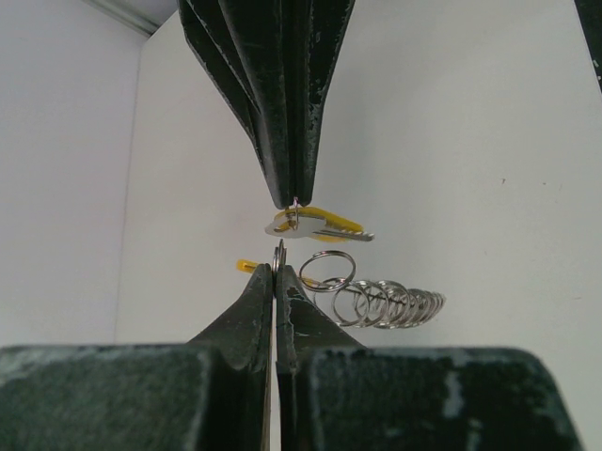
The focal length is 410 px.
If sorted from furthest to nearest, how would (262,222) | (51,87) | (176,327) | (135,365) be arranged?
1. (51,87)
2. (176,327)
3. (262,222)
4. (135,365)

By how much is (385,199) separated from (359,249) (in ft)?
0.17

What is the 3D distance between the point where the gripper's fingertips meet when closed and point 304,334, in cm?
6.6

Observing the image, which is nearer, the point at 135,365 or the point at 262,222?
the point at 135,365

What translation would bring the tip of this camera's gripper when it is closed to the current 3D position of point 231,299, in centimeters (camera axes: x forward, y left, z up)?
(34.3, 7.5, -7.2)

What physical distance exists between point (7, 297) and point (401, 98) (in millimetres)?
598

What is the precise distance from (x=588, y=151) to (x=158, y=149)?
0.62 metres

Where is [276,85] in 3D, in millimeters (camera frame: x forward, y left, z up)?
(120, 7, 41)

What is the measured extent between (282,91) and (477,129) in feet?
0.86

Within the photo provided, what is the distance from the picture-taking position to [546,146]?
11.74 inches

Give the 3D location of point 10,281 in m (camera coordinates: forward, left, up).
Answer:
(0.574, 0.430, -0.083)

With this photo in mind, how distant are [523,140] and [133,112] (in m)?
0.72

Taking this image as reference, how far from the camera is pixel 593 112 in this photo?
0.28 m

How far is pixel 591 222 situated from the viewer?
0.27 meters

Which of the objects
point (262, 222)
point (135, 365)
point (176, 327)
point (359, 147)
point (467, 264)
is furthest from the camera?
point (176, 327)

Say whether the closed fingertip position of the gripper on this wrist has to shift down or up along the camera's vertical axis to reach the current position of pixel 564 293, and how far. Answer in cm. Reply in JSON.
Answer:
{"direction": "down", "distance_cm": 2.6}

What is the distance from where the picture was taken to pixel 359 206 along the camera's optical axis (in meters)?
0.40

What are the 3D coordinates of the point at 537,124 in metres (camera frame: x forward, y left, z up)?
(0.305, -0.173, 0.074)

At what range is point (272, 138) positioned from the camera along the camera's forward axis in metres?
0.13

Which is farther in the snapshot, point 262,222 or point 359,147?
point 262,222

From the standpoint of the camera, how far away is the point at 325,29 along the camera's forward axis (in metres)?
0.12

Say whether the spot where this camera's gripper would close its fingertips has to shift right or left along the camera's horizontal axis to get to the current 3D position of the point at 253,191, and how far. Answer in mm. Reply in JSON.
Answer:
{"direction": "left", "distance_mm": 50}

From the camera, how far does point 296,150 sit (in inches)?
5.38

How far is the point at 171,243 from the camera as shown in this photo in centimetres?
61.1

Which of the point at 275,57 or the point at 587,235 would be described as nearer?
the point at 275,57

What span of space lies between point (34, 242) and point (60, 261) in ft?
0.16

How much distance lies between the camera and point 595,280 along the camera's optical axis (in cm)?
26.4
